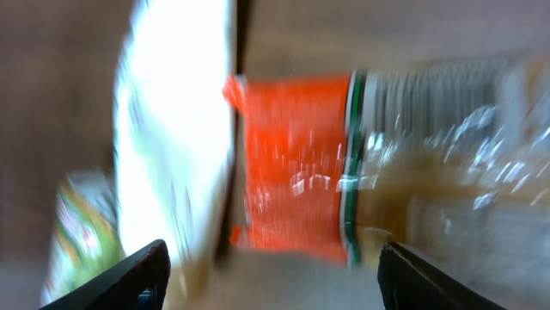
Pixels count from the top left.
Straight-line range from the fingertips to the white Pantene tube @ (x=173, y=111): 9 centimetres.
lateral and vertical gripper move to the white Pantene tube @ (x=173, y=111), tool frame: 5 centimetres to the left, 3 centimetres up.
